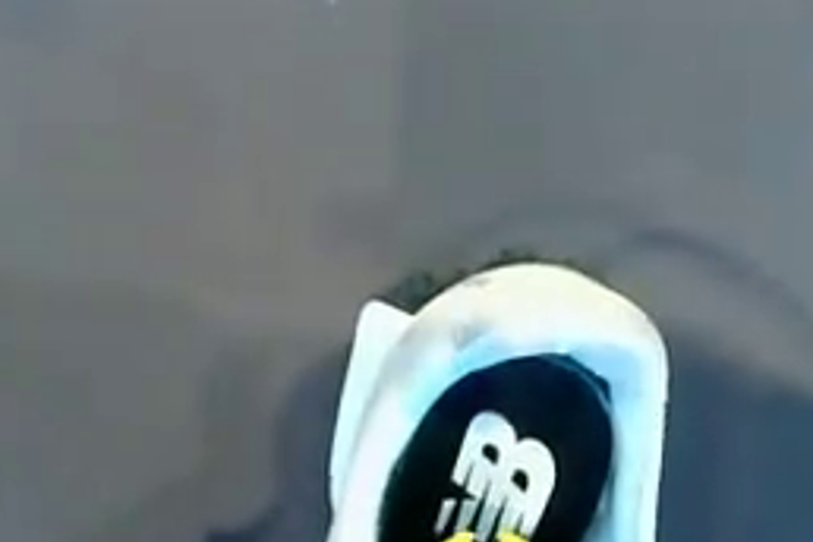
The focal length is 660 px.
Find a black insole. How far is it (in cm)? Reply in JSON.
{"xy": [512, 455], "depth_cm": 16.7}
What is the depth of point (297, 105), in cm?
25.4
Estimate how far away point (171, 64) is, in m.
0.243
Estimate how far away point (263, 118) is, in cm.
25.0
